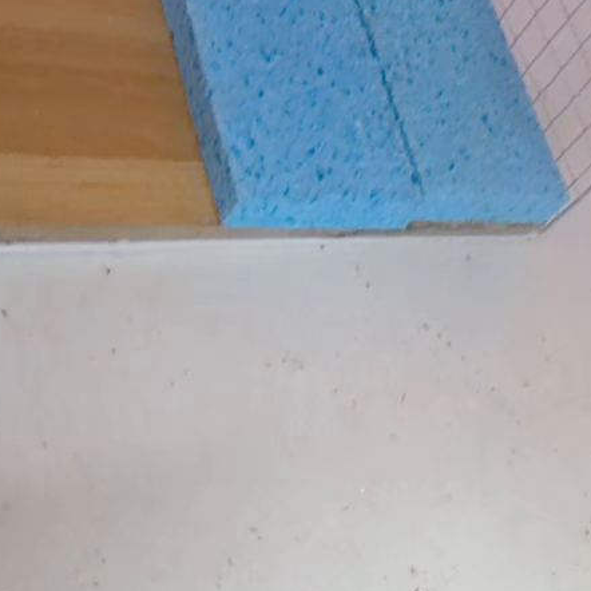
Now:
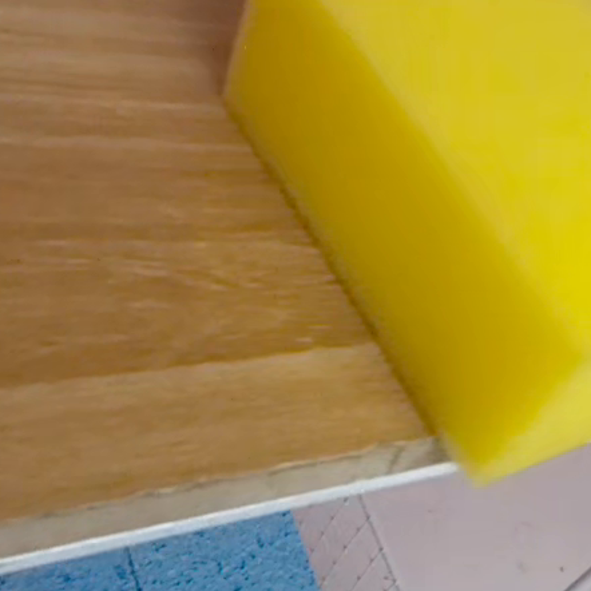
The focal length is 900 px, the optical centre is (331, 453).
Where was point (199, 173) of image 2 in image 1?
out of view
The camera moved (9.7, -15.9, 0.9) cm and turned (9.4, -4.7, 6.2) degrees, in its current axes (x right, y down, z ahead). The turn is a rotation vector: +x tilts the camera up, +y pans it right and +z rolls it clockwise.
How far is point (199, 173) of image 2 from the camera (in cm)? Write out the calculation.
Match in image 1: out of view, so can't triangulate
Depth ≈ 15.4 cm
